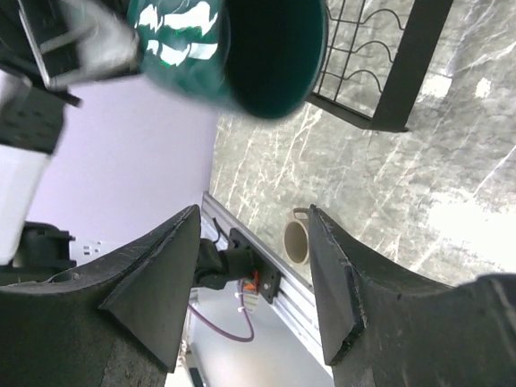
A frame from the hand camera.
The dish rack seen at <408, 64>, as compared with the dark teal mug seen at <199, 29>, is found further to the right in the image.
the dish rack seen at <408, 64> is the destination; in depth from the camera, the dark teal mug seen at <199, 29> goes farther
